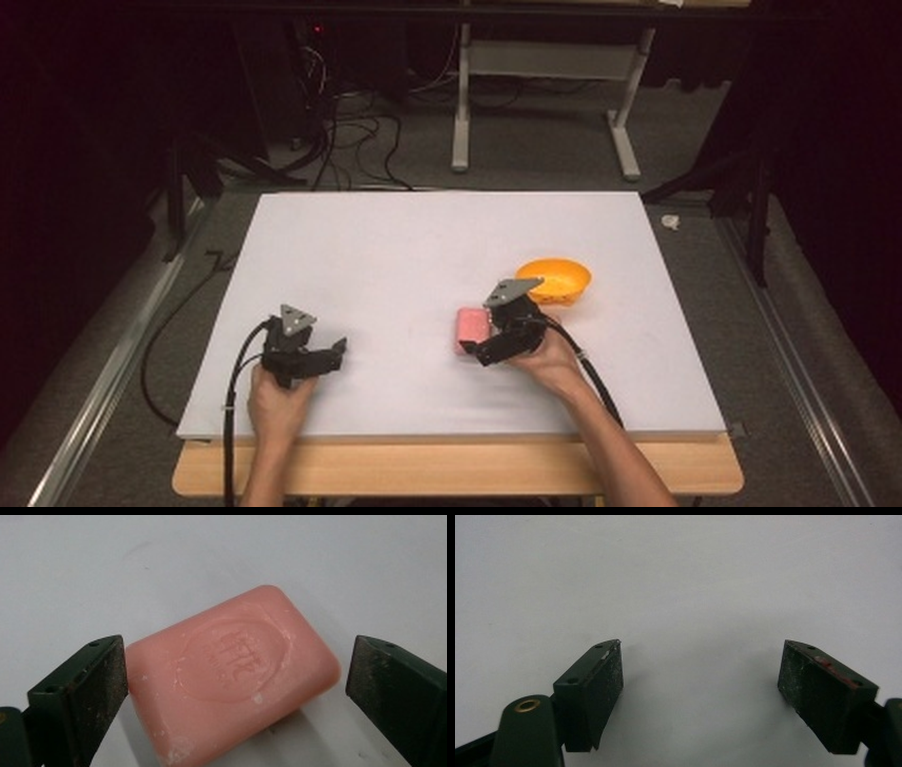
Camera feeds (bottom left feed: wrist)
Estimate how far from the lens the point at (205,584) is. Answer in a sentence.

In camera coordinates, the point at (205,584) has a depth of 157 millimeters.

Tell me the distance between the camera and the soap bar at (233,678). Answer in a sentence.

Relative to the camera, the soap bar at (233,678) sits at a depth of 101 millimeters.

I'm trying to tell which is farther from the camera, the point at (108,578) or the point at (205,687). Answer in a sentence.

Of the point at (108,578) and the point at (205,687), the more remote from the camera is the point at (108,578).

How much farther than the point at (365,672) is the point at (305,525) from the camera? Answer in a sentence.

Seen from the camera, the point at (305,525) lies further off than the point at (365,672) by about 93 millimeters.

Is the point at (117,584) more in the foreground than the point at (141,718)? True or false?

False

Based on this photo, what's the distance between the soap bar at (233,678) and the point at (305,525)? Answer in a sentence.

The actual distance between the soap bar at (233,678) and the point at (305,525) is close to 132 millimeters.

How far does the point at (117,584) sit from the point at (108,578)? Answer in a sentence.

As the crow flies, the point at (108,578) to the point at (117,584) is 7 millimeters.

